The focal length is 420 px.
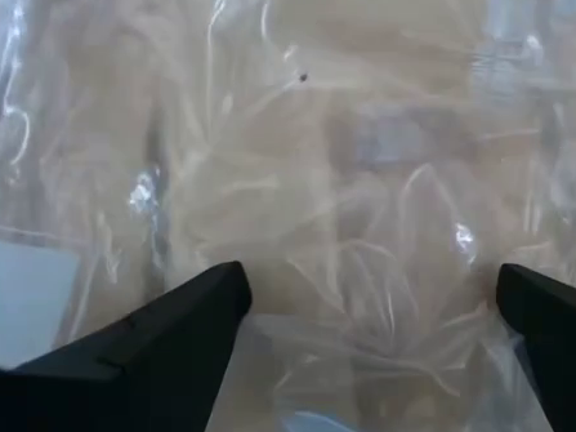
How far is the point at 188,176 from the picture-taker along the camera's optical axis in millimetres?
106

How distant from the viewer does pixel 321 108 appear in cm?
11.1

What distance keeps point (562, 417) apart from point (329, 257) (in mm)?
59

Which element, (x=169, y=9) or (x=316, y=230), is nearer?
(x=316, y=230)

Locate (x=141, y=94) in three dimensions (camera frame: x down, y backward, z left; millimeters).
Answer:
(-34, -120, 40)

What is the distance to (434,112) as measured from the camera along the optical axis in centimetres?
10.9

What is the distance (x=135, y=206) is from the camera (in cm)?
10.6

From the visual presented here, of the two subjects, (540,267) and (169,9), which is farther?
(169,9)

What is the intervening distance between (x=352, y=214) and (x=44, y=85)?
93 millimetres

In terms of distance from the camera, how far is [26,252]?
116 millimetres

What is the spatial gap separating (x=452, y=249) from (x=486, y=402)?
3.8cm

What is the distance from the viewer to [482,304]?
3.95 inches

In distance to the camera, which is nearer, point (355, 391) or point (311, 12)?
point (355, 391)

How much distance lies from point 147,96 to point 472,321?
105mm

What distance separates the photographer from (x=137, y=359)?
0.06 m

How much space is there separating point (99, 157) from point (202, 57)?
39 millimetres

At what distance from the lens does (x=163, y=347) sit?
0.07 meters

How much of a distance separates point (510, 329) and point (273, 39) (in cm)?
10.0

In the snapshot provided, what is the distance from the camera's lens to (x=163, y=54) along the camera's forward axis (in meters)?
0.12

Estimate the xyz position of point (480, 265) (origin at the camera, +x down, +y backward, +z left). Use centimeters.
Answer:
(1.3, -10.2, -5.0)

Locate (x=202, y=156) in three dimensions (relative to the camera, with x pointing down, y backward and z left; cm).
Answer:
(-1.5, -10.7, 2.1)
